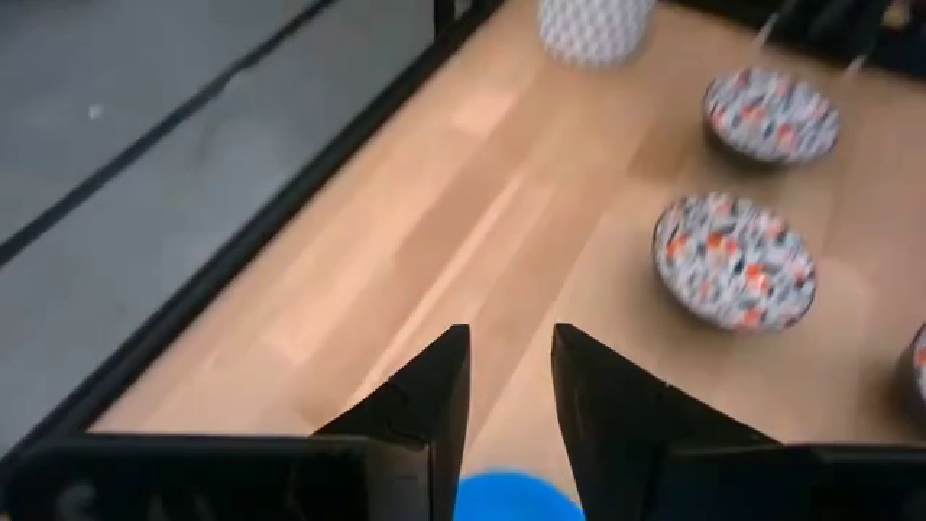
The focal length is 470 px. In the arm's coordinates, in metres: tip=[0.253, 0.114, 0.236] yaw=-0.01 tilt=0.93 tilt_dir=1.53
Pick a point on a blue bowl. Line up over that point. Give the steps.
Blue bowl: at (514, 500)
Going straight down, the gripper lands at: (472, 490)
Offset right in the image ~ 0.027 m
Offset up in the image ~ -0.006 m
Image right, in the arm's axes = (cos(yaw), sin(yaw)) = (cos(-0.01), sin(-0.01)) = (1.000, -0.010)
Image up, in the arm's axes = (-sin(yaw), cos(yaw)) = (0.010, 1.000)
Move = offset right * image right + offset up * image up = 0.027 * (1.000, -0.010) + (-0.006) * (0.010, 1.000) = (0.027, -0.006) m
New position = tip + move = (0.253, 0.114) + (0.027, -0.006) = (0.280, 0.108) m
Length of the move = sqrt(0.027**2 + (-0.006)**2) = 0.028 m
Lined up before moving (within 0.02 m)? 0.028 >= 0.02, so no
